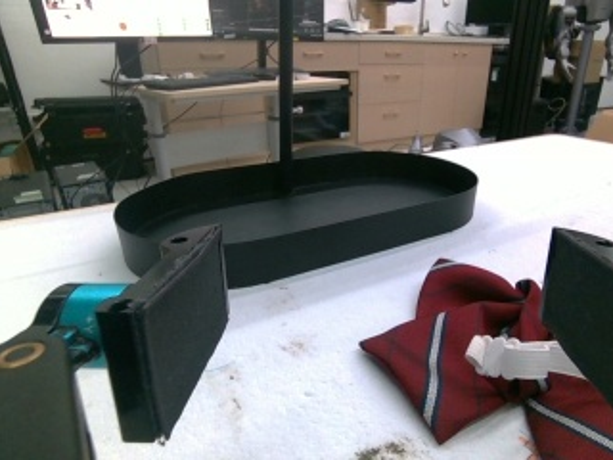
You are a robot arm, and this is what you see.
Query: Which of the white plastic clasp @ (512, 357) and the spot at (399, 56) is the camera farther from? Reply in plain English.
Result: The spot at (399, 56).
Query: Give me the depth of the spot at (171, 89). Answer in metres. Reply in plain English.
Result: 1.41m or so.
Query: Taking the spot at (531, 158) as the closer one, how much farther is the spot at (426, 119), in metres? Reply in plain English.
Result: 2.92m farther.
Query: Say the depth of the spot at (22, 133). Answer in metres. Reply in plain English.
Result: Estimated at 2.50m.
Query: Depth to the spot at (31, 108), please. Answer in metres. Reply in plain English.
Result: Roughly 2.53m from the viewpoint.
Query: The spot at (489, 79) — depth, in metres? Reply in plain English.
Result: Around 3.65m.
